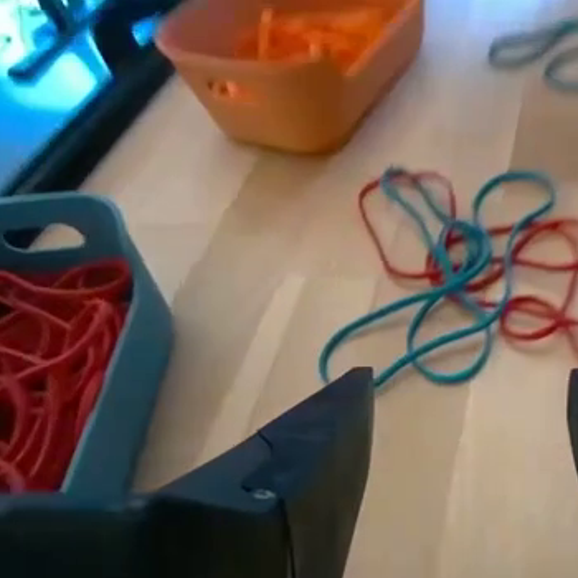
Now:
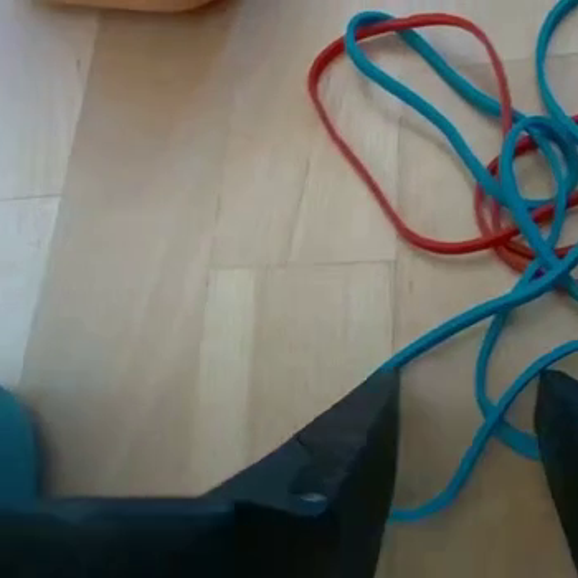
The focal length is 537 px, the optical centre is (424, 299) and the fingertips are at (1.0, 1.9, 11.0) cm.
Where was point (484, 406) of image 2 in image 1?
[409, 348]
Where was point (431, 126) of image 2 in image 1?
[416, 223]
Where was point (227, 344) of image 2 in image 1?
[282, 305]
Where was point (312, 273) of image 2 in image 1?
[335, 279]
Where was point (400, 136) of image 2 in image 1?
[398, 225]
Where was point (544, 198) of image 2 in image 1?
[461, 260]
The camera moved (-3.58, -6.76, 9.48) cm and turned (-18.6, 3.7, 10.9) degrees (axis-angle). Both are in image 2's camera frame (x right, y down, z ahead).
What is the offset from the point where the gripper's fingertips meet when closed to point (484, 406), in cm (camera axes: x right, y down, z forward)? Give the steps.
In image 1: (409, 348)
Lens distortion: small
Corrected for the turn = (409, 348) rotated by (18.6, -3.7, -10.9) degrees = (366, 178)
Parallax in y = 178 − 406 = -228 px
Pixels from centre = 178 − 299 = -121 px
Depth = (focal length × move down − pixels from centre × move ahead) ÷ parallax = (537 × (-6.76) − (-121) × 9.48) ÷ (-228) = (-3630.12 − (-1147.08)) ÷ (-228) = -2483.04 ÷ (-228) = 10.9 cm
Right of the camera = (x − centre x) × depth ÷ focal length = (484 − 424) × 10.9 ÷ 537 = 1.2 cm
Down from the camera = (y − centre y) × depth ÷ focal length = (406 − 299) × 10.9 ÷ 537 = 2.2 cm
Offset = (right, down, depth) − fingertips = (1.2, 2.2, 10.9) − (1.0, 1.9, 11.0) = (0.2, 0.3, -0.1) cm
Between the fingers? yes
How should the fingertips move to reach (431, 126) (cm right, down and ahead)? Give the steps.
In image 1: (416, 223)
Lens distortion: small
Corrected for the turn = (416, 223) rotated by (18.6, -3.7, -10.9) degrees = (345, 37)
Parallax in y = 37 − 126 = -89 px
Pixels from centre = 37 − 299 = -262 px
Depth = (focal length × move down − pixels from centre × move ahead) ÷ parallax = (537 × (-6.76) − (-262) × 9.48) ÷ (-89) = (-3630.12 − (-2483.76)) ÷ (-89) = -1146.36 ÷ (-89) = 12.9 cm
Right of the camera = (x − centre x) × depth ÷ focal length = (431 − 424) × 12.9 ÷ 537 = 0.2 cm
Down from the camera = (y − centre y) × depth ÷ focal length = (126 − 299) × 12.9 ÷ 537 = -4.2 cm
Offset = (right, down, depth) − fingertips = (0.2, -4.2, 12.9) − (1.0, 1.9, 11.0) = (-0.8, -6.1, 1.9) cm
Between the fingers? no
